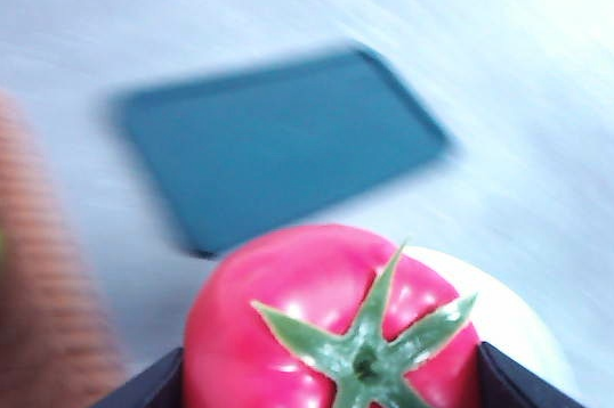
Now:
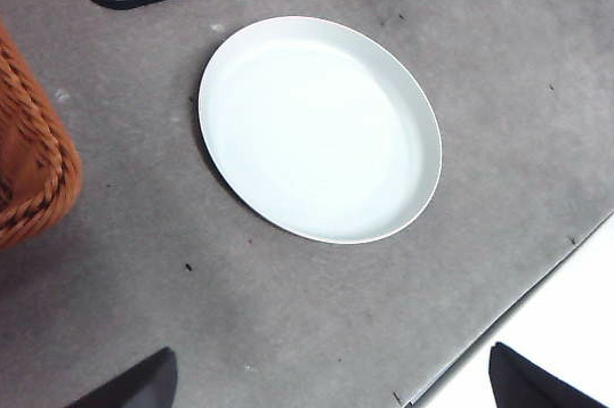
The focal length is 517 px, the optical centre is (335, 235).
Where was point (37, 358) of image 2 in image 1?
out of view
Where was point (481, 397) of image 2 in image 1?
out of view
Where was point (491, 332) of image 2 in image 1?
out of view
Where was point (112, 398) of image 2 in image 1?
on the gripper
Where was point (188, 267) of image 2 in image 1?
out of view
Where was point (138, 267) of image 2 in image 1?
out of view
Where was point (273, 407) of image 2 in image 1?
out of view
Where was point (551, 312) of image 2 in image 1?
out of view
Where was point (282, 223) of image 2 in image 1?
out of view
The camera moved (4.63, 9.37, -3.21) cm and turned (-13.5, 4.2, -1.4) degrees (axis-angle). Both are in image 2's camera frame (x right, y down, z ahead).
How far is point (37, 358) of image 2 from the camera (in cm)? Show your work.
Match in image 1: out of view, so can't triangulate
Depth ≈ 27.8 cm
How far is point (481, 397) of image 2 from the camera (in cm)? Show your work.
Match in image 1: out of view, so can't triangulate
Depth ≈ 36.5 cm
